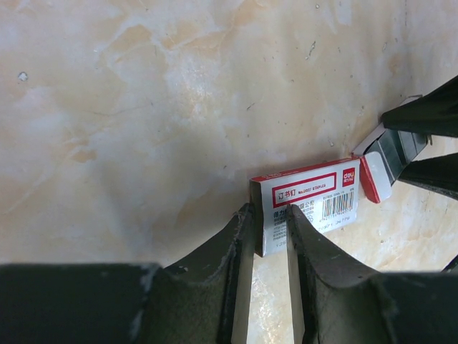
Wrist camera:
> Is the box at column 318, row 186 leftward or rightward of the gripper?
right
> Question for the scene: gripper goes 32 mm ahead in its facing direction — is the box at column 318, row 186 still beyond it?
no
